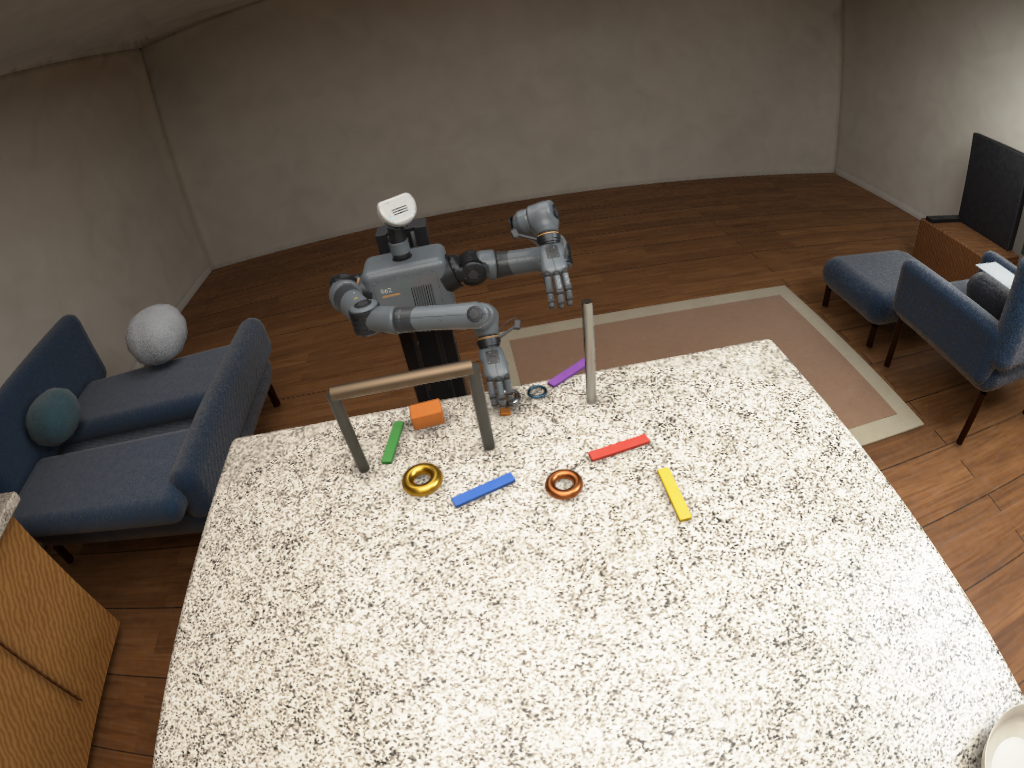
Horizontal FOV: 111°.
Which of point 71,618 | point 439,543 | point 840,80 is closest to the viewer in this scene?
point 439,543

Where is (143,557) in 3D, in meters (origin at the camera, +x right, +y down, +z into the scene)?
(-2.034, 0.958, 2.328)

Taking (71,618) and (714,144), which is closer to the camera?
(71,618)

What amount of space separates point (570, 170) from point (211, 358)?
174.20 inches

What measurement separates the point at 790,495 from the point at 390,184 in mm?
5365

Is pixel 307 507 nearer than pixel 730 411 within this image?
Yes

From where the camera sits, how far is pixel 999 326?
1736mm

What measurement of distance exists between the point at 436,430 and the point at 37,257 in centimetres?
361.9

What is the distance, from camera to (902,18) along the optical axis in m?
3.698

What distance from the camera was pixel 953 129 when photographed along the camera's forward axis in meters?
3.667

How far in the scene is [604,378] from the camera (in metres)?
1.538

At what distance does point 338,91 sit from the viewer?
472.5cm

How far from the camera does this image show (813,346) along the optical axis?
3.021 metres

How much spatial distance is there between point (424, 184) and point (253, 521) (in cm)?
497.6

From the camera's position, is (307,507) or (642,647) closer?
(642,647)

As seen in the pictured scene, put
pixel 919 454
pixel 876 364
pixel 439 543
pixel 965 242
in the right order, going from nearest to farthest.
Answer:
pixel 439 543, pixel 919 454, pixel 876 364, pixel 965 242

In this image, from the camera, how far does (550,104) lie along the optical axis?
5.146m

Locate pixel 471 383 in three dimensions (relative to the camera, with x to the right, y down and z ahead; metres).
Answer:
(-0.094, -0.001, 1.229)

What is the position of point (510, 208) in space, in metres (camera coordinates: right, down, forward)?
(-0.016, -1.921, 5.592)

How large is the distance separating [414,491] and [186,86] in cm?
563.4

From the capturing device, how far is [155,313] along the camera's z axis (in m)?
2.527

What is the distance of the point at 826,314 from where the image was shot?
3.321 metres

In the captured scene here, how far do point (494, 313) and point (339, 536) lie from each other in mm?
702
